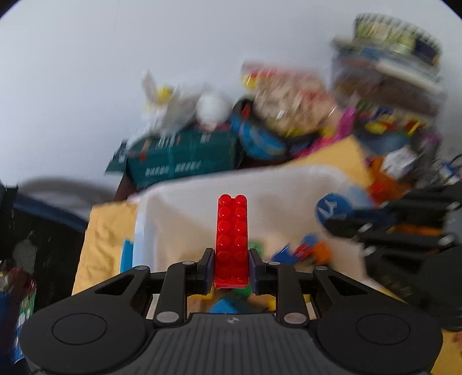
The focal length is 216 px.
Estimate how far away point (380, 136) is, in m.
0.425
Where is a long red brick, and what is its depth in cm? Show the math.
Pixel: (232, 239)
Endpoints: (216, 241), (247, 241)
Apparent size = 247 - 216 = 31 px
True size ≈ 2.1 cm
Depth = focal length · true size / apparent size = 216 · 2.1 / 31 = 14.6 cm
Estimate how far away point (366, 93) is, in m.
0.396
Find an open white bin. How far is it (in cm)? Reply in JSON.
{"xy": [184, 207], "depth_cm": 26.8}
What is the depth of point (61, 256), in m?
0.561
